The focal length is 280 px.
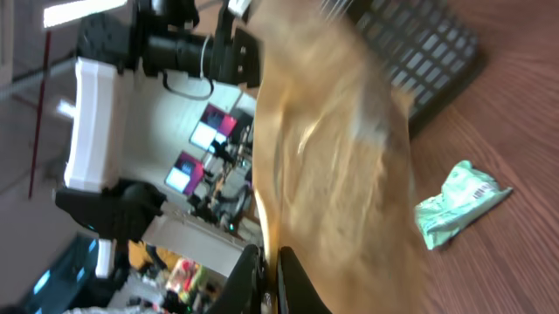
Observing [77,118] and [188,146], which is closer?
[77,118]

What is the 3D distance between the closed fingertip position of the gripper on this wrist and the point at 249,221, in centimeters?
185.3

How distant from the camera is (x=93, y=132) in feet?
1.264

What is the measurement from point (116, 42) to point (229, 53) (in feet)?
0.481

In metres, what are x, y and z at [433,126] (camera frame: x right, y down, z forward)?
(0.298, -0.055, 0.537)

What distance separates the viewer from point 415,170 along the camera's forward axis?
522 mm

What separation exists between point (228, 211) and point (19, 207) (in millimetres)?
3144

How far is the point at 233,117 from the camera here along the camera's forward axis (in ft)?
9.798

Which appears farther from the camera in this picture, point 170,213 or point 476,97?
point 476,97

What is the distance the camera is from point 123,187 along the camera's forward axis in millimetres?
443

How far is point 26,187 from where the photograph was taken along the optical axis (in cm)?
360.2

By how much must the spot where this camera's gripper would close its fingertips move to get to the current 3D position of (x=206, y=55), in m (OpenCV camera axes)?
(-0.091, -0.165, 0.271)

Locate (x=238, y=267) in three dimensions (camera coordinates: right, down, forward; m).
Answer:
(-0.010, 0.030, 0.075)

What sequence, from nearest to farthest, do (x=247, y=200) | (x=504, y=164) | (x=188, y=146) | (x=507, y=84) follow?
1. (x=504, y=164)
2. (x=507, y=84)
3. (x=247, y=200)
4. (x=188, y=146)

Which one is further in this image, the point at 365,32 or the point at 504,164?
the point at 365,32

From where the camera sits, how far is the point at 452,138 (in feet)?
1.579

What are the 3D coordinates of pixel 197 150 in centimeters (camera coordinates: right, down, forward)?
(-86.2, -5.6, 308.9)

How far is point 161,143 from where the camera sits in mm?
3210

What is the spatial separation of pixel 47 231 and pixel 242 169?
3.142m

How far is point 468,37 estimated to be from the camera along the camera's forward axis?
47.4cm

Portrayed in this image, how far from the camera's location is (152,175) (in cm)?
331.2

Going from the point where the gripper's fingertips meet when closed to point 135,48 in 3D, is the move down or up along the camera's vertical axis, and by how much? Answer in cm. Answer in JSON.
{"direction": "up", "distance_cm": 17.6}

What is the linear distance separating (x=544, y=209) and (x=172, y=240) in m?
0.485

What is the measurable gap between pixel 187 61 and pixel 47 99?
4.065 m

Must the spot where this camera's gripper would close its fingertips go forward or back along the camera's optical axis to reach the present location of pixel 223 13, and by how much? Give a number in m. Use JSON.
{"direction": "forward", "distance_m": 0.267}

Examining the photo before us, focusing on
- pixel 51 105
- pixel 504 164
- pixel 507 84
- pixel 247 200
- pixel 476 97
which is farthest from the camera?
pixel 51 105

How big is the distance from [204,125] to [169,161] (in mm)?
673
